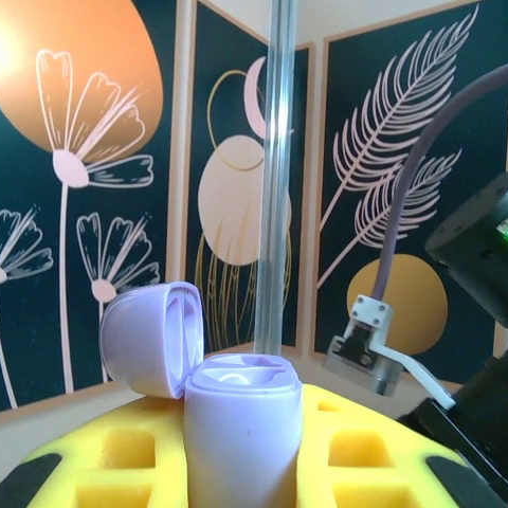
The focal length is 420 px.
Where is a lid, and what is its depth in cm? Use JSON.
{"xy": [152, 323], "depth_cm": 7.2}
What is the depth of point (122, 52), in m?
0.588
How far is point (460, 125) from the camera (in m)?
0.667
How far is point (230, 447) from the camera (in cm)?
6.2
